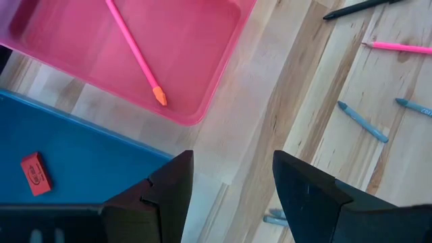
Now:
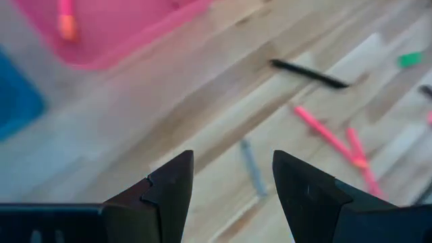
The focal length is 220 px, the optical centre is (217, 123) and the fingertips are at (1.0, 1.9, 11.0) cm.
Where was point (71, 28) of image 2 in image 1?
[162, 95]
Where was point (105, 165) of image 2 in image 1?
[241, 185]
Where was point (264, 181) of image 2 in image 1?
[378, 128]
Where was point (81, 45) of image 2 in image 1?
[174, 104]
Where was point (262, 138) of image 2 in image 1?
[354, 92]
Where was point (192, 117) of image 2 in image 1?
[285, 108]
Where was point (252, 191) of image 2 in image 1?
[372, 142]
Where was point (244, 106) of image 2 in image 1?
[323, 73]
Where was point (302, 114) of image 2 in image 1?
[381, 46]
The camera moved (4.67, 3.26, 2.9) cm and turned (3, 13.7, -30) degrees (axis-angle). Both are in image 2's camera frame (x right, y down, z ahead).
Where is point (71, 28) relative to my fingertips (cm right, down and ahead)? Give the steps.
Same point in image 1: (162, 95)
Lens distortion: small
Without the rotation = (162, 95) rotated by (-3, -13.7, 30) degrees = (126, 65)
Parallax in x = 126 - 71 = 55 px
Pixels from centre = 126 - 217 = -91 px
Depth = (focal length * move right - pixels from centre * move ahead) / parallax = (220 * 4.67 - (-91) * 2.9) / 55 = (1027.4 - (-263.9)) / 55 = 1291.3 / 55 = 23.5 cm
Right of the camera: about -15.9 cm
Down from the camera: about -10.4 cm
Offset = (right, down, depth) - fingertips = (-15.9, -10.4, 23.5) - (1.0, 1.9, 11.0) = (-16.9, -12.3, 12.5) cm
Between the fingers? no
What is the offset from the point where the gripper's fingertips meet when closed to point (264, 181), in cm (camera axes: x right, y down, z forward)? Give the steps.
Same point in image 1: (378, 128)
Lens distortion: small, but the shift is too small to rely on once the turn is undone
Estimated depth: about 31.2 cm
Right of the camera = (x - centre x) * depth / focal length = (264 - 217) * 31.2 / 220 = 6.7 cm
Down from the camera = (y - centre y) * depth / focal length = (181 - 123) * 31.2 / 220 = 8.2 cm
Offset = (right, down, depth) - fingertips = (6.7, 8.2, 31.2) - (1.0, 1.9, 11.0) = (5.7, 6.3, 20.2) cm
Between the fingers? no
